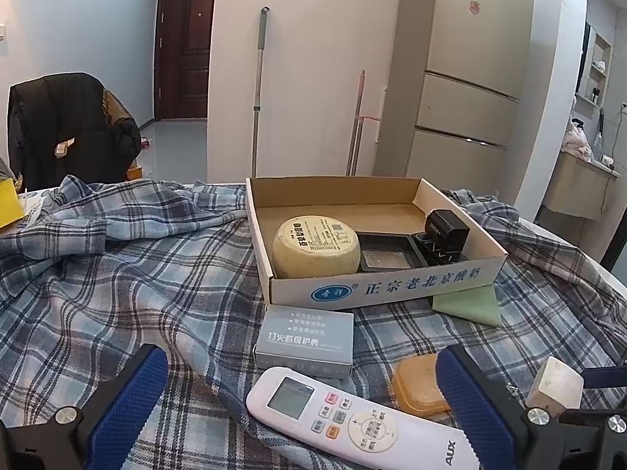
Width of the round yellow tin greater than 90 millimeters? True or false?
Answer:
false
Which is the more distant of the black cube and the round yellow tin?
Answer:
the black cube
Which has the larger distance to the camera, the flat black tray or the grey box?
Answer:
the flat black tray
